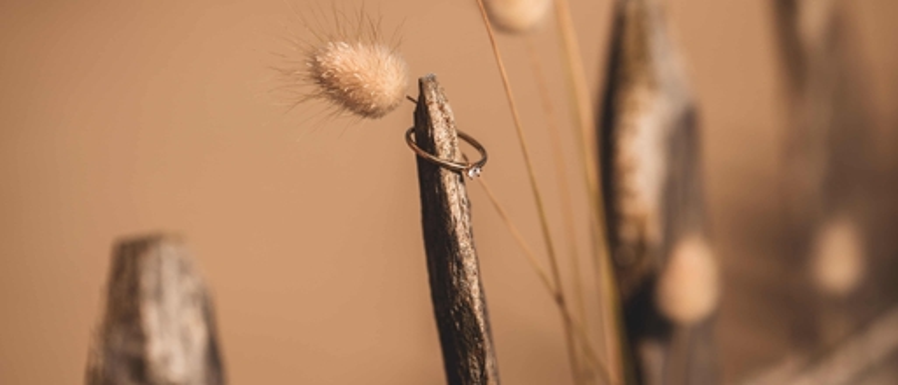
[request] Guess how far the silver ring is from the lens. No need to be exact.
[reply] approx. 217 mm
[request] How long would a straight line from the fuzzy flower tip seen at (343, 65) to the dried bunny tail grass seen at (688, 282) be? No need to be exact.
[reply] approx. 104 mm
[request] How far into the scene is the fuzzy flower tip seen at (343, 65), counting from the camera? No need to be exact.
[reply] approx. 216 mm
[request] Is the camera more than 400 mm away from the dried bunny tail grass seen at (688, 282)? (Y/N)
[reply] N
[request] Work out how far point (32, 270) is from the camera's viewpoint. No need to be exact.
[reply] approx. 260 mm
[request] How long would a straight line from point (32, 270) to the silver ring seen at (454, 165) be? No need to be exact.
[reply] approx. 134 mm
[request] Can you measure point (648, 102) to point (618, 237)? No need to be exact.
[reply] approx. 35 mm
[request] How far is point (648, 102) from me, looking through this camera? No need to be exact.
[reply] approx. 219 mm
